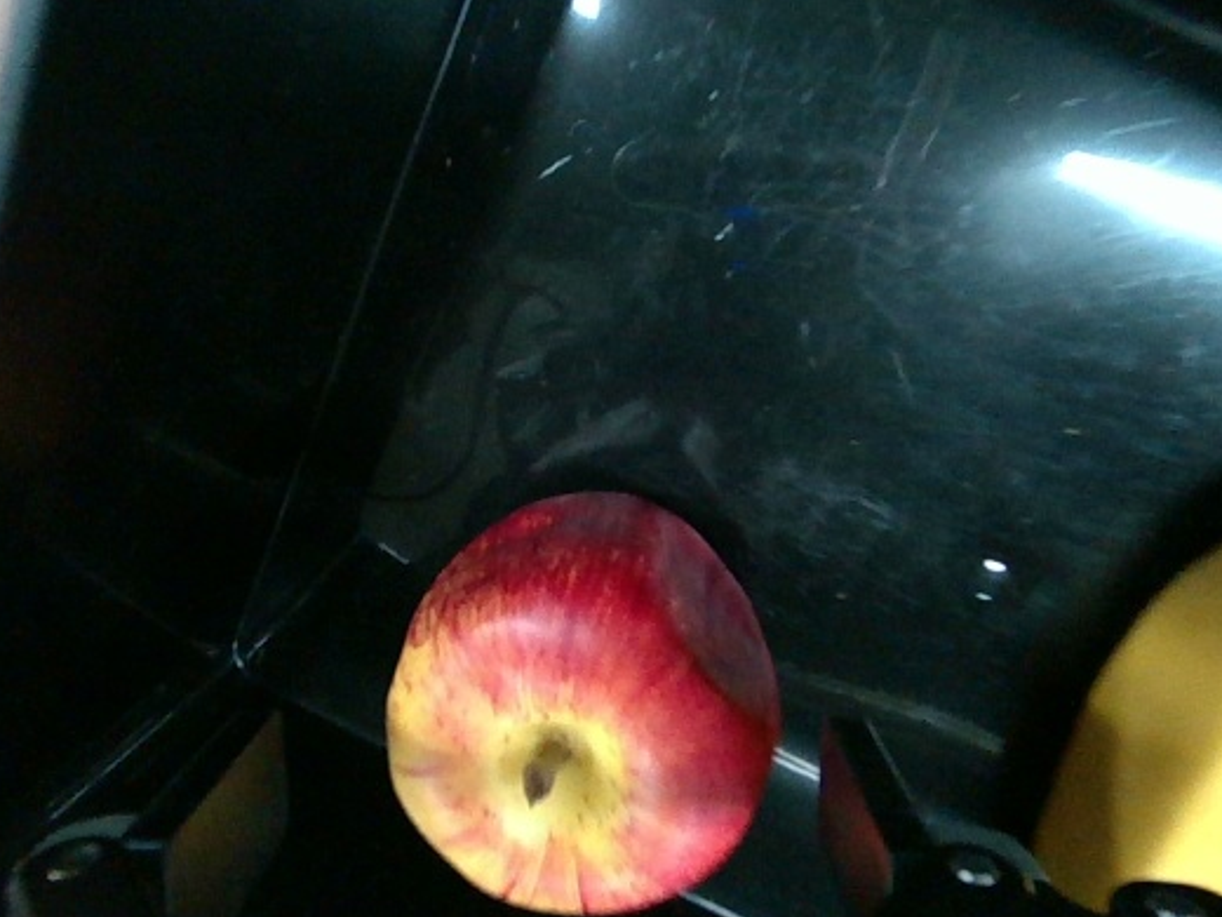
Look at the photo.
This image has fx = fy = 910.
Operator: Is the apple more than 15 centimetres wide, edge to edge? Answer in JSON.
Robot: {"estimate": false}
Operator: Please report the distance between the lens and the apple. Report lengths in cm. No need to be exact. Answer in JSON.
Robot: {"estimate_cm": 14}
